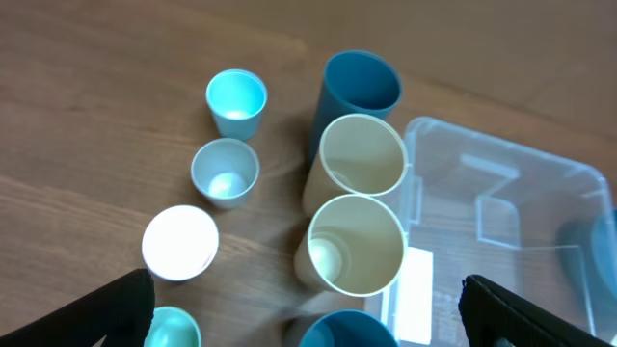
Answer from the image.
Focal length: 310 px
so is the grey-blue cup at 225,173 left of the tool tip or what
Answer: Yes
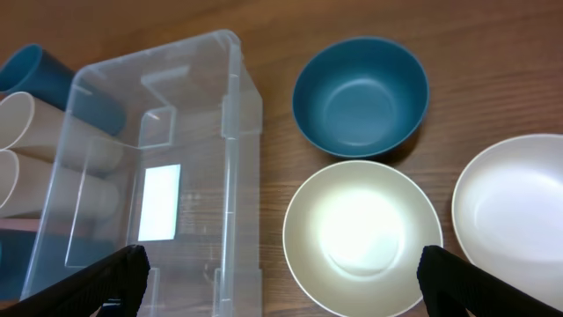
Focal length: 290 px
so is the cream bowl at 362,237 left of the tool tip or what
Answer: No
